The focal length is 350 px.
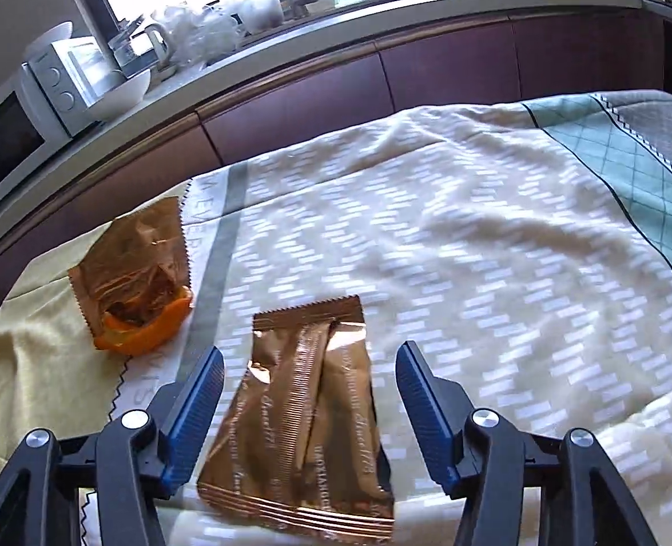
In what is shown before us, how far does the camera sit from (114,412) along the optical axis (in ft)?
0.59

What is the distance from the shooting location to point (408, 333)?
6.57 inches

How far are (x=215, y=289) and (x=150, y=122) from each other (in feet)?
1.44

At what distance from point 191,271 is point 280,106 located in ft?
1.36

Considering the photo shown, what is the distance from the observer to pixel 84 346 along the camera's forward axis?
230 millimetres

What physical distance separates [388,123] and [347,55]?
0.34 m

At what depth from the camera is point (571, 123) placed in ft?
0.78

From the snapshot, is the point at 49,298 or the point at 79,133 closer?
the point at 49,298

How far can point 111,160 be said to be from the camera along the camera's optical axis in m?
0.51

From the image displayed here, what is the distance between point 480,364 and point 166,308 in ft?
0.60

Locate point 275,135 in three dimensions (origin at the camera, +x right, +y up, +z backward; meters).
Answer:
(-0.104, 0.244, -0.582)

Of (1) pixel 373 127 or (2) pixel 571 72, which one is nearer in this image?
(1) pixel 373 127

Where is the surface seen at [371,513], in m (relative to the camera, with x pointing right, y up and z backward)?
(0.015, -0.088, -0.106)

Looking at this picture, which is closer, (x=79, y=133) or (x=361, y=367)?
(x=361, y=367)

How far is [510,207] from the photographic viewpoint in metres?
0.20

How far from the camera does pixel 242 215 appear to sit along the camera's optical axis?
283mm

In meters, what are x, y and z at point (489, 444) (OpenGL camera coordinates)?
(0.036, -0.039, -0.069)

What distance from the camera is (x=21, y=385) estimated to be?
0.21m

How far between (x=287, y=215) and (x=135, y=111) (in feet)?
1.50

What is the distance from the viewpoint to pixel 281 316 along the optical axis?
0.18m

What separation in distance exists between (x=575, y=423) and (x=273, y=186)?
0.28m

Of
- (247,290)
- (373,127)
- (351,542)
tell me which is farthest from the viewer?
(373,127)

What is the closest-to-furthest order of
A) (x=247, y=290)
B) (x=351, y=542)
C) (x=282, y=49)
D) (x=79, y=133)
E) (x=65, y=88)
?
(x=351, y=542) < (x=247, y=290) < (x=282, y=49) < (x=65, y=88) < (x=79, y=133)
